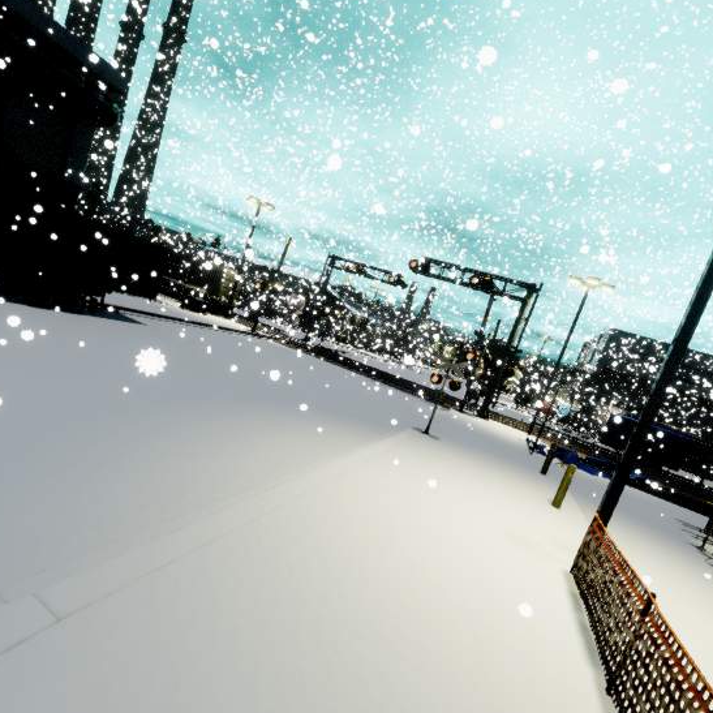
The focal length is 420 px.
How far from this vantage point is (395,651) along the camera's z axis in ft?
11.8

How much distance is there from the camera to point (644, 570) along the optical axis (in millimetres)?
8783

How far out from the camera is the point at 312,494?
628cm

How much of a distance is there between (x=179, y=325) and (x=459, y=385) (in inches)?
633

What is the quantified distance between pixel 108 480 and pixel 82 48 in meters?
22.3

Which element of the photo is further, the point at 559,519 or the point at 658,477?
the point at 658,477

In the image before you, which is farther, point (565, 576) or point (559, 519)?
point (559, 519)

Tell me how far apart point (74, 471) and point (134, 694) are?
11.6 ft

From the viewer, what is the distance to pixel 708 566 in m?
10.9

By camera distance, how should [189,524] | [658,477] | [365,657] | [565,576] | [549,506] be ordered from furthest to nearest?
[658,477]
[549,506]
[565,576]
[189,524]
[365,657]

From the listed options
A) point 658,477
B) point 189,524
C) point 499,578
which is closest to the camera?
point 189,524

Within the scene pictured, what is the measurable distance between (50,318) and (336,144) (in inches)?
457

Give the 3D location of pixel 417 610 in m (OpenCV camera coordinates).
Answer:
(0.64, 2.70, 4.30)

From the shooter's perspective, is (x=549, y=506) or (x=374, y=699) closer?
(x=374, y=699)

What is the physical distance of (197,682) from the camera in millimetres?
2636

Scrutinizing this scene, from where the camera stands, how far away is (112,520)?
437 cm

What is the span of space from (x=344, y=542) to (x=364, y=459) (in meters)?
3.80

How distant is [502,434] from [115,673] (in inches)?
854

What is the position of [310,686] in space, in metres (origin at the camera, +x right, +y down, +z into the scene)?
(-0.34, 2.44, 2.93)

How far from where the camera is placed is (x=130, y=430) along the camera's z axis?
691 cm

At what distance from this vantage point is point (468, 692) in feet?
11.2

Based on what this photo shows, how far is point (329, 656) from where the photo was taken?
3.27 m

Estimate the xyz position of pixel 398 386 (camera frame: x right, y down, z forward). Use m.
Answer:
(2.95, 2.27, 30.31)
